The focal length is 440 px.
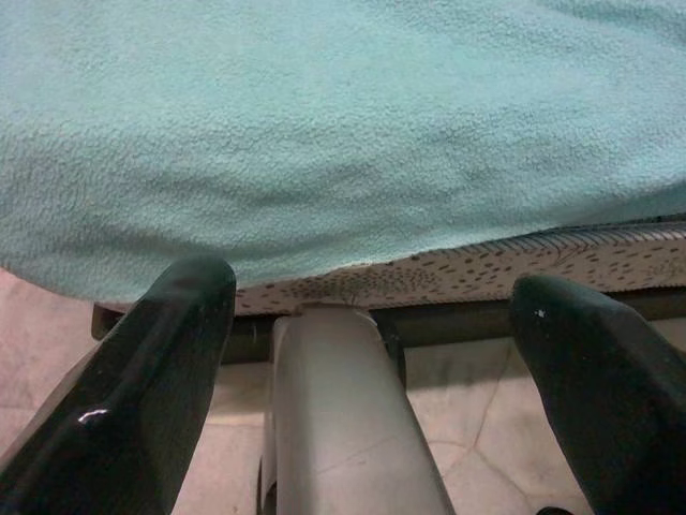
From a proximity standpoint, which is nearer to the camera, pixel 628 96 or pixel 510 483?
pixel 628 96

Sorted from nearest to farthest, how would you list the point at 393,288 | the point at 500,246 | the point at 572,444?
the point at 572,444 < the point at 500,246 < the point at 393,288

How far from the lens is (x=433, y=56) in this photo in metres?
0.192

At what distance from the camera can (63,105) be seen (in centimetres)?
16.3

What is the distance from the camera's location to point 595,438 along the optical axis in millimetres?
73

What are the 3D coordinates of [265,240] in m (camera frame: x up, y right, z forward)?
(0.007, -0.035, 0.183)

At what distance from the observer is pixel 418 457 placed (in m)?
0.167

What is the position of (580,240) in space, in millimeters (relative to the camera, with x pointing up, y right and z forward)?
(10, 134, 252)

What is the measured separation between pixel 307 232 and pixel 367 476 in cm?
9.8

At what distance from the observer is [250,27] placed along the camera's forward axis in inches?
7.35

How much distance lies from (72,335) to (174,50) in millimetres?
523

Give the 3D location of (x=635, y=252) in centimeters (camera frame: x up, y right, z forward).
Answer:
(0.4, 18.5, 28.1)

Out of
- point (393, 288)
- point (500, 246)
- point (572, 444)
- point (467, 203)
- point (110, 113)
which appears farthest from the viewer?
point (393, 288)

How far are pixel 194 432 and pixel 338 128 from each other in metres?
0.131

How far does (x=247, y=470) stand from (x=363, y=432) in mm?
427

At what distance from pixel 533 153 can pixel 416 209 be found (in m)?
0.058

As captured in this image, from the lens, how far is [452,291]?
346 millimetres

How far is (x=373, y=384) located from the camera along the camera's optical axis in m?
0.204

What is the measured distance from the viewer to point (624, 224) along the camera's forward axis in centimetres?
25.2

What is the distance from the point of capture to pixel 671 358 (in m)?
0.064

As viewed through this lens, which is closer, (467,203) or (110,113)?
(110,113)

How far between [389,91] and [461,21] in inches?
2.13

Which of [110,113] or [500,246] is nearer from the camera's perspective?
[110,113]
